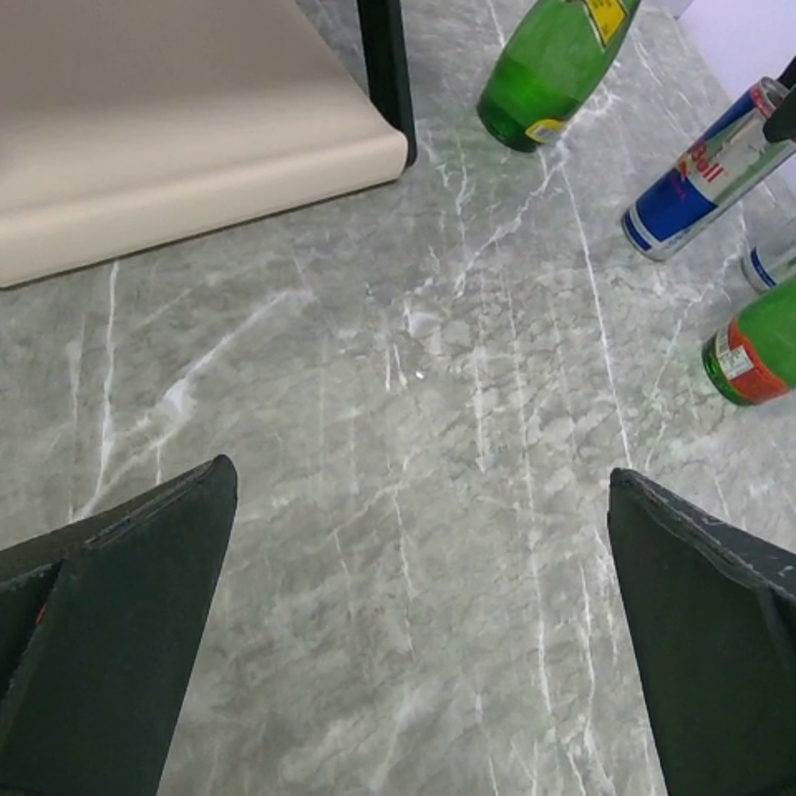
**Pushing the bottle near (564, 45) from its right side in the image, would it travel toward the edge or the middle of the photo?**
The middle

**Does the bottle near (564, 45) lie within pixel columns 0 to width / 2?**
No

